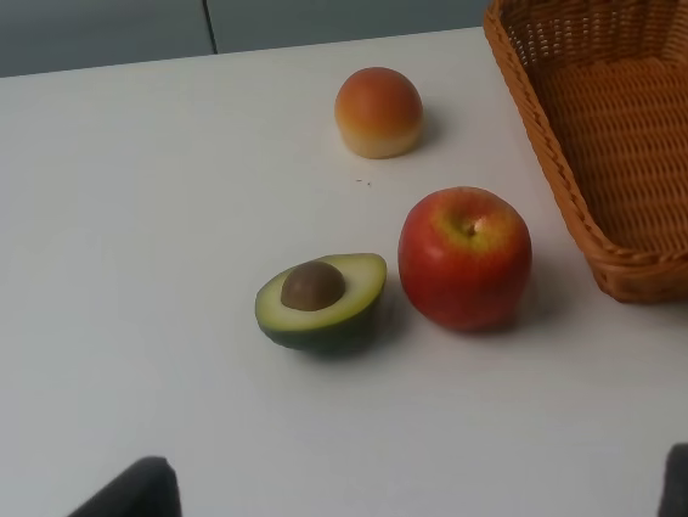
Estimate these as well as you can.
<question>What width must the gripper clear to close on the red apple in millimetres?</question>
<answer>Approximately 79 mm</answer>
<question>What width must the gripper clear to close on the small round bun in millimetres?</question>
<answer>Approximately 66 mm</answer>
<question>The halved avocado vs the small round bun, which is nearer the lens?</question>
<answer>The halved avocado</answer>
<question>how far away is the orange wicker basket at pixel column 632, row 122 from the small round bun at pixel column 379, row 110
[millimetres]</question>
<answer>Approximately 197 mm</answer>
